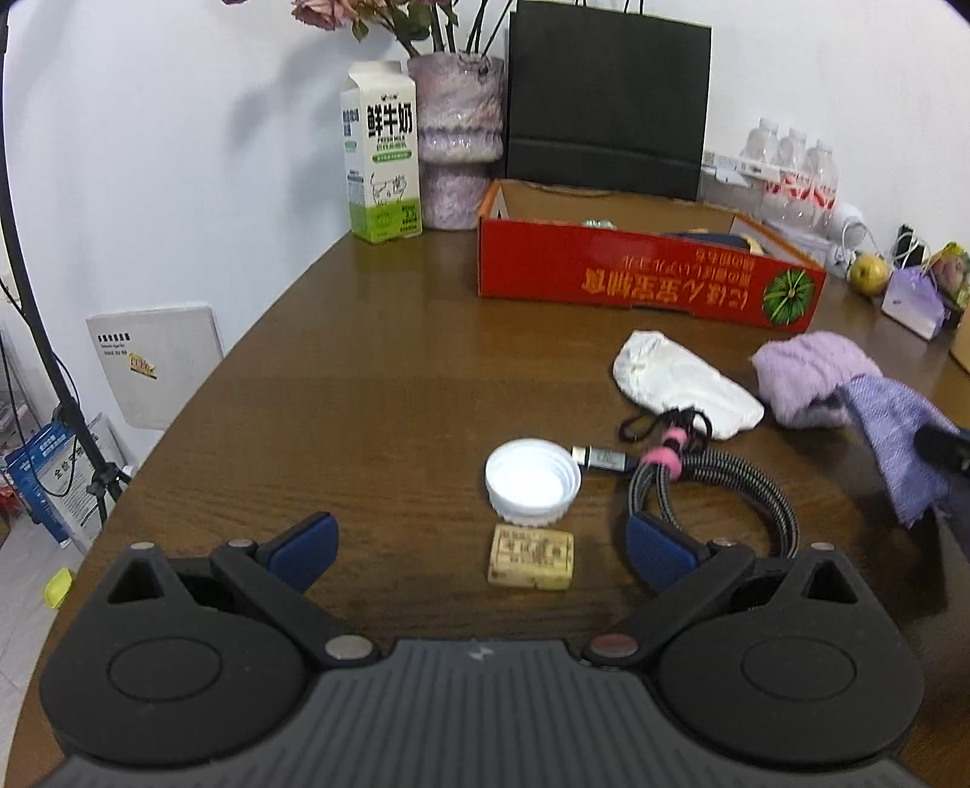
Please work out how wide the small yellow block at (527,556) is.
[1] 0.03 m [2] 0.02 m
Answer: 1
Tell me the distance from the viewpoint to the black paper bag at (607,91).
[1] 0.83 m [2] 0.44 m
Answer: 2
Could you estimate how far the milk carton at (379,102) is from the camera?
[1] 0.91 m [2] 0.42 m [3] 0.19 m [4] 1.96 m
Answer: 2
